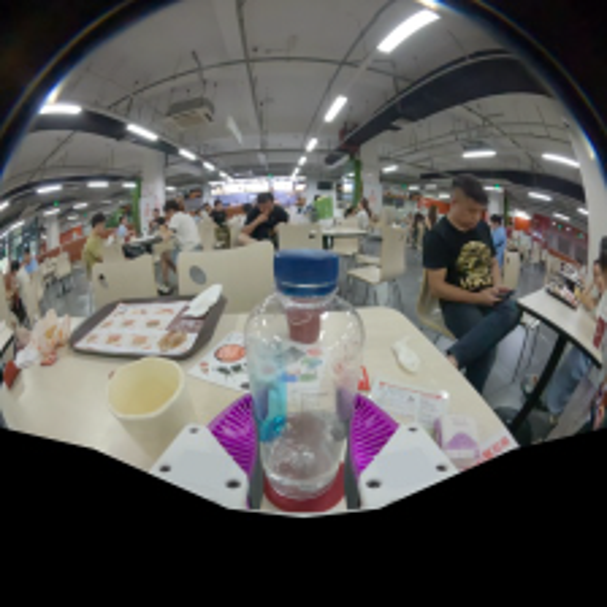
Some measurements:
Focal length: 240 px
> The surface at (155, 144) or the surface at (383, 342), farther from camera?
Options: the surface at (155, 144) | the surface at (383, 342)
the surface at (155, 144)
> Find the depth of the surface at (285, 180).
Options: 23 ft | 40 ft
23 ft
> Give me the depth of the surface at (364, 223).
Options: 24 ft | 41 ft | 71 ft | 14 ft
14 ft
> Is the surface at (440, 299) nearer the camera than the surface at (258, 182), or is it the reverse?
Options: the surface at (258, 182) | the surface at (440, 299)
the surface at (440, 299)
